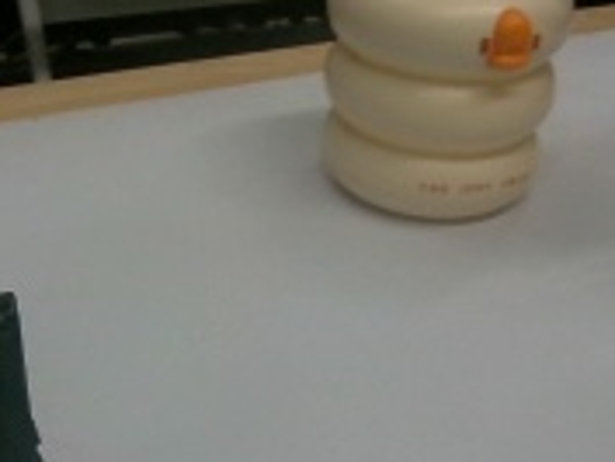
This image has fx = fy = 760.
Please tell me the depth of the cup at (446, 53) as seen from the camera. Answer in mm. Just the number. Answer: 293
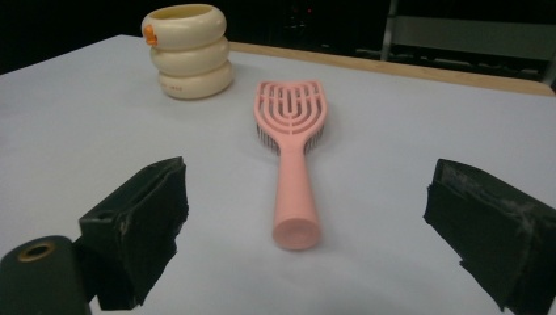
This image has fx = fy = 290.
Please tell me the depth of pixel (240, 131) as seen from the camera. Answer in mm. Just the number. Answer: 314
